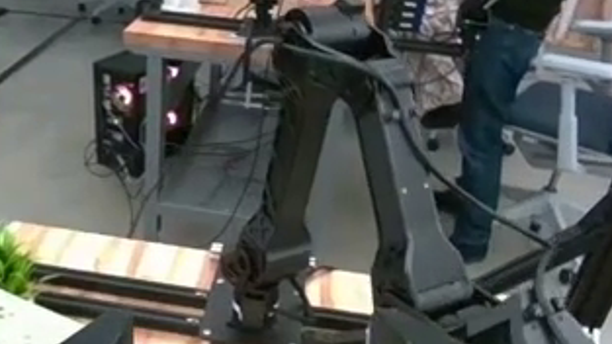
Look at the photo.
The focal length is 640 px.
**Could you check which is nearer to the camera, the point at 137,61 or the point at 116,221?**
The point at 116,221, I think.

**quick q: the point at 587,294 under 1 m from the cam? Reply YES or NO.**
YES

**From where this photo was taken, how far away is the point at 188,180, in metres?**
Roughly 2.53 m.

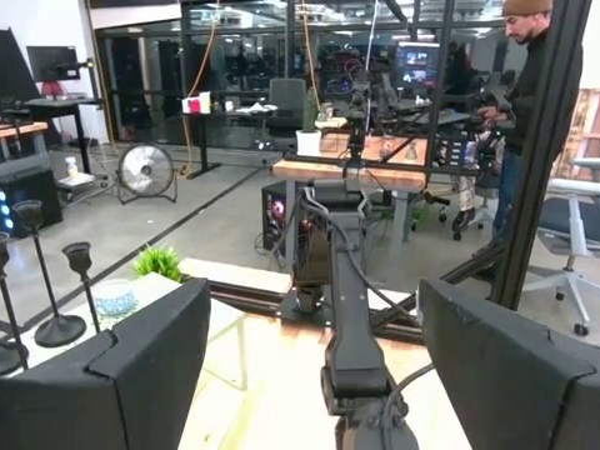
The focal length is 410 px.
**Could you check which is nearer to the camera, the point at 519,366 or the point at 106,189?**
The point at 519,366, I think.

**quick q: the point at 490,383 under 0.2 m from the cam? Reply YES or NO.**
YES

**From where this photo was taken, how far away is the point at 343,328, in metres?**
Roughly 0.49 m.

